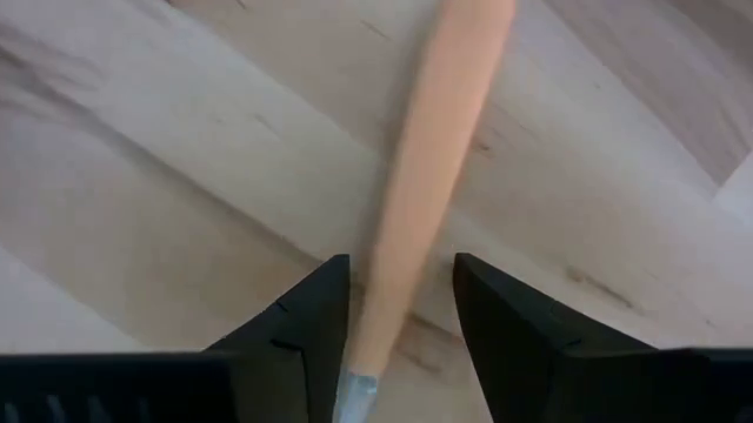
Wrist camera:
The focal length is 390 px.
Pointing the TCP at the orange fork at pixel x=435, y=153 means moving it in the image up.
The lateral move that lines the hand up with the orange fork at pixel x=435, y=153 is 0.7cm right.
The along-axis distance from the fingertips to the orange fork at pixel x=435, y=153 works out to 1.1cm.
